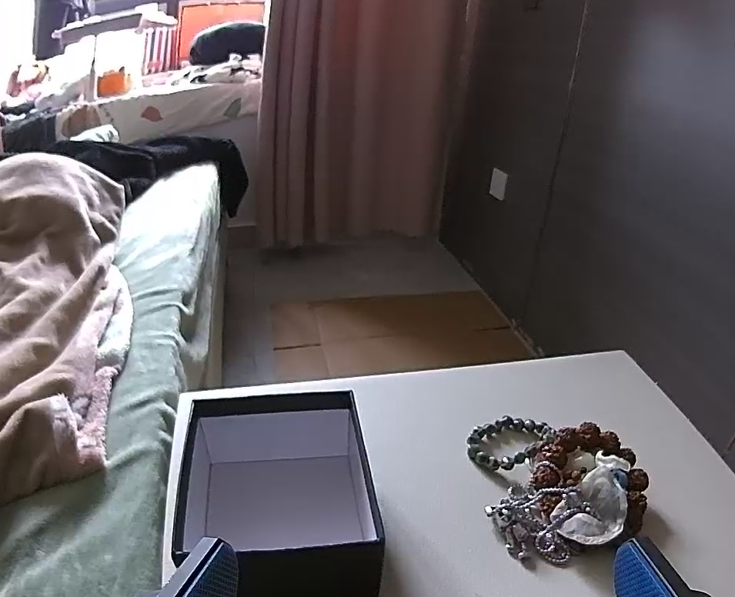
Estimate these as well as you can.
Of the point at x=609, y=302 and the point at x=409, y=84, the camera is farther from the point at x=409, y=84.
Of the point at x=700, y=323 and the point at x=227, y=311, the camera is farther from the point at x=227, y=311.
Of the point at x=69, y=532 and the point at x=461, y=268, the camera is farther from the point at x=461, y=268.
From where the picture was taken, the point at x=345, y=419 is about twelve inches away.
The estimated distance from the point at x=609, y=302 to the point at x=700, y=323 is ten inches.
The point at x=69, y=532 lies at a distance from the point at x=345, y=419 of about eight inches.
